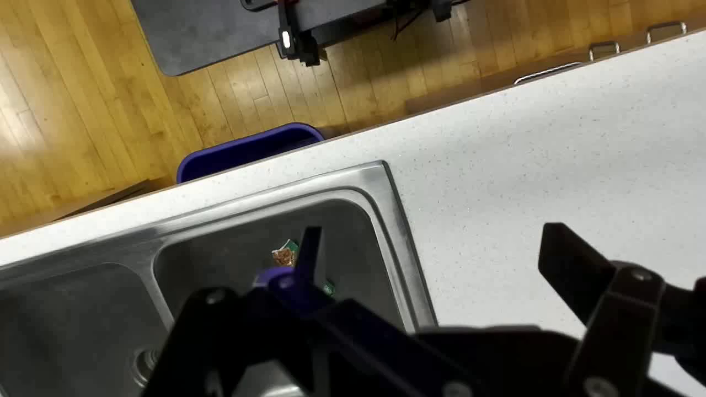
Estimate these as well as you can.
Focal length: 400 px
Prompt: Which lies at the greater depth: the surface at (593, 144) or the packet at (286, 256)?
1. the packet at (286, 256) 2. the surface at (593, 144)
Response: 1

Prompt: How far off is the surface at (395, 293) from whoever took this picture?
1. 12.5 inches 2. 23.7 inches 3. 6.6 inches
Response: 2

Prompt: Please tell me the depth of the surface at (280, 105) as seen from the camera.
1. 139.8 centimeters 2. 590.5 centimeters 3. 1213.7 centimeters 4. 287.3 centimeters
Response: 1

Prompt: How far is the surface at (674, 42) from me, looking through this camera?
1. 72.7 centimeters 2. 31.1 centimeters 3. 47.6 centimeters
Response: 3

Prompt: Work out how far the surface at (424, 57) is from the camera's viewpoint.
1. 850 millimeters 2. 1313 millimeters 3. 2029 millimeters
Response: 2

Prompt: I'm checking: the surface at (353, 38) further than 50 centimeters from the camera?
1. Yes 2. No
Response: 1

